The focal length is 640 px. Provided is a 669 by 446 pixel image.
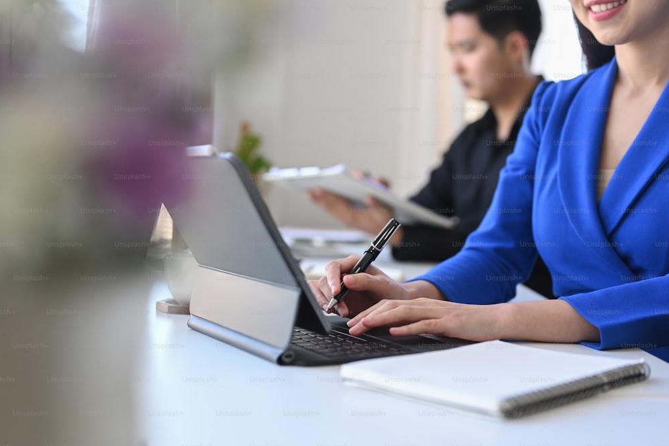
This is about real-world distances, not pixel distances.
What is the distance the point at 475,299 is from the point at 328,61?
9.39ft

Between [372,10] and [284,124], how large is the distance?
88 cm

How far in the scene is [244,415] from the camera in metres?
0.55

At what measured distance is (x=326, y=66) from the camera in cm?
379

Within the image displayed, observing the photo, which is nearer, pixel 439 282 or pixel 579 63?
pixel 439 282

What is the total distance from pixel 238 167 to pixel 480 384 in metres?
0.30

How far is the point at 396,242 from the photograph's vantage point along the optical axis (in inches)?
83.2

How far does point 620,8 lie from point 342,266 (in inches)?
25.3

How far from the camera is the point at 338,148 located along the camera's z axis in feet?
12.6

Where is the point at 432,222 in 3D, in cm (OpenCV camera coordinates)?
(32, 0, 207)

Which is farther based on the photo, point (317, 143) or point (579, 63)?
point (317, 143)

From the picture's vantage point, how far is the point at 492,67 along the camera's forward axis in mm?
2493

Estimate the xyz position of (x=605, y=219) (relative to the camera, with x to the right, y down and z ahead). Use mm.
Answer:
(463, -6, 1100)

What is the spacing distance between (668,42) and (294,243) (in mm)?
1410

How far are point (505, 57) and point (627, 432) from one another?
2155mm

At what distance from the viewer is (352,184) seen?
197 centimetres

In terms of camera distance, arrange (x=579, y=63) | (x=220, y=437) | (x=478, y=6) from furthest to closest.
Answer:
(x=478, y=6) → (x=579, y=63) → (x=220, y=437)

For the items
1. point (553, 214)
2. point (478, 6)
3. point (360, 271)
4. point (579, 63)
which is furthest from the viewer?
point (478, 6)

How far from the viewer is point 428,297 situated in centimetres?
109

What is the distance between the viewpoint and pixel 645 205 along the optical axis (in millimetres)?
1053

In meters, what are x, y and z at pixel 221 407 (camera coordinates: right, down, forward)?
(-0.10, 0.16, 0.57)

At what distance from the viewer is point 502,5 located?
242cm

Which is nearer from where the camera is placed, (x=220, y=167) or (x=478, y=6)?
(x=220, y=167)
